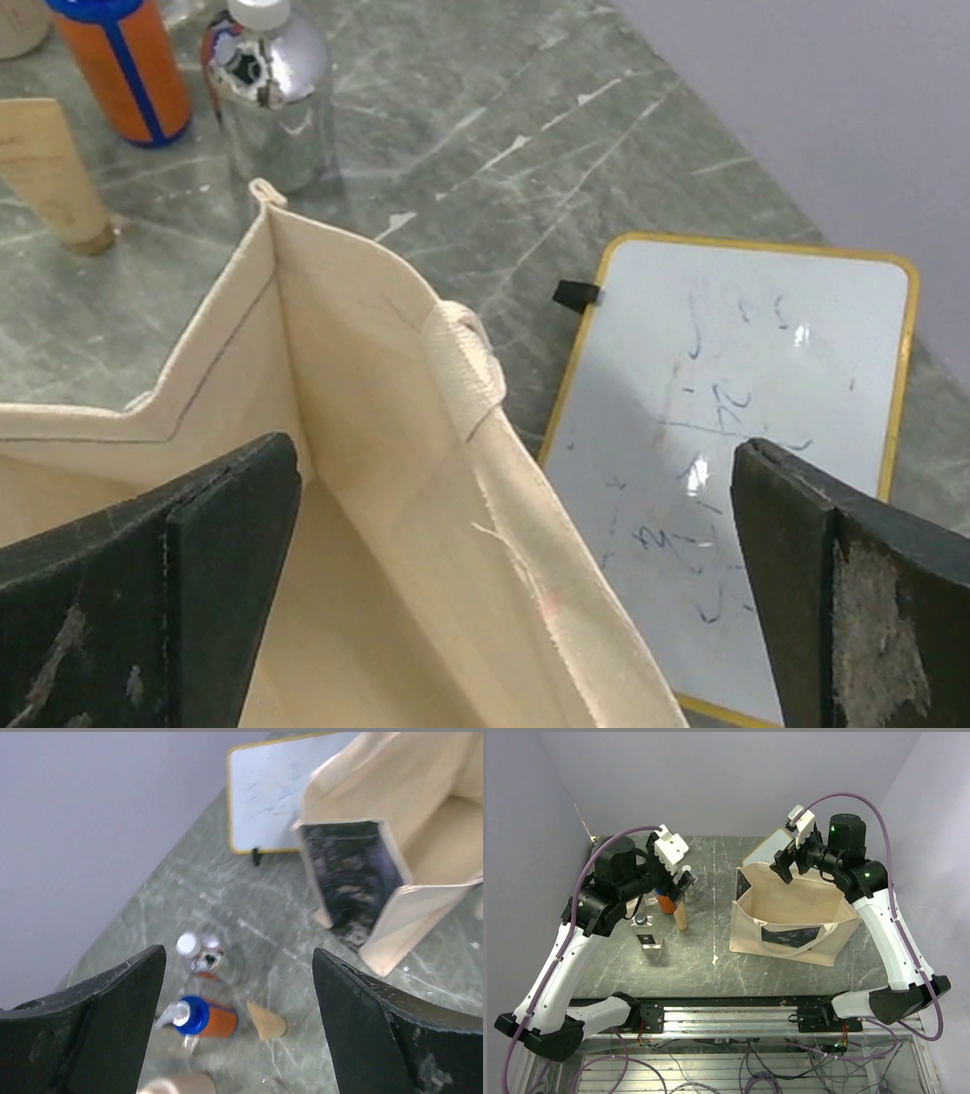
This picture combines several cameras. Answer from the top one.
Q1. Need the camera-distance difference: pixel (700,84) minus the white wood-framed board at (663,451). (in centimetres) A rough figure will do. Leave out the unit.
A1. 16

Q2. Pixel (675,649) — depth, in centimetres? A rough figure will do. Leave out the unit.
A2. 41

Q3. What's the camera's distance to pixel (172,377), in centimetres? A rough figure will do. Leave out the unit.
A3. 21

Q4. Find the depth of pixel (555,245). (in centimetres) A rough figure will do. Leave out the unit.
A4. 57

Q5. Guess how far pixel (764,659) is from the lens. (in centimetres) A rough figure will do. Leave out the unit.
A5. 39

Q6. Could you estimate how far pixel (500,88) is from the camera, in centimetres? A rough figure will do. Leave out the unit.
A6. 60

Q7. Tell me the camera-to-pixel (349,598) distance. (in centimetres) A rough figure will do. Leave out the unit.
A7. 46

